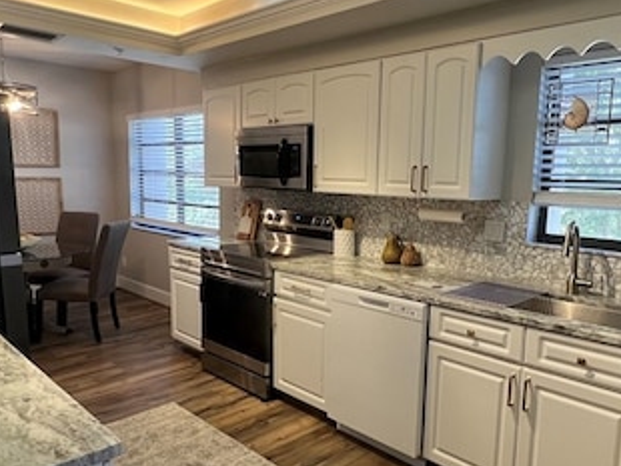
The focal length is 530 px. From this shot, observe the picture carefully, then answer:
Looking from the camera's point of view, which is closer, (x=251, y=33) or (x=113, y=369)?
(x=251, y=33)

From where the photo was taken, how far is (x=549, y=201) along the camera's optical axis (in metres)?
2.70

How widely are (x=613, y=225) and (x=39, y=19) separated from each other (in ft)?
11.5

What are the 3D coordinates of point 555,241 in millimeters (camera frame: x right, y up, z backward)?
(1313, -46, -2729)

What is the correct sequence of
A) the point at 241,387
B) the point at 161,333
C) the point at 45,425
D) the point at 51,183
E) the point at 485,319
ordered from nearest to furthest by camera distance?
the point at 45,425, the point at 485,319, the point at 241,387, the point at 161,333, the point at 51,183

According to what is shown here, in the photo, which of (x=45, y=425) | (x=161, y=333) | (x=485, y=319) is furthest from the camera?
(x=161, y=333)

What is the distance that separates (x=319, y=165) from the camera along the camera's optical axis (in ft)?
11.5

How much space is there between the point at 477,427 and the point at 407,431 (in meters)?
0.41

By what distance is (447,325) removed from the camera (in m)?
2.44

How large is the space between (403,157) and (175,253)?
7.13ft

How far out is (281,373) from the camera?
337 cm

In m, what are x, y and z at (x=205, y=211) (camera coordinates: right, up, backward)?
(-1.07, 0.22, -5.52)

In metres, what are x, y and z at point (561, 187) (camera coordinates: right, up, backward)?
(1.31, 0.24, -2.67)

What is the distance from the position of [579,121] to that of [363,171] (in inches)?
48.4

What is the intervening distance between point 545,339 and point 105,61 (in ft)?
17.5

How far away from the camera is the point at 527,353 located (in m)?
2.15

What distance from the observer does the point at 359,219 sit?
12.0 ft

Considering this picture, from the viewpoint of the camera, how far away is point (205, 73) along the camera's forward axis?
178 inches

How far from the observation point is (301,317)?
3192 mm

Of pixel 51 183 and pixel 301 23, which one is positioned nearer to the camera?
pixel 301 23

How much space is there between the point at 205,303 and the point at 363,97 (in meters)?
1.86

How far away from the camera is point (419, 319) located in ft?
8.34

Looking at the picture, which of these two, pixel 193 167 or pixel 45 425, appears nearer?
pixel 45 425
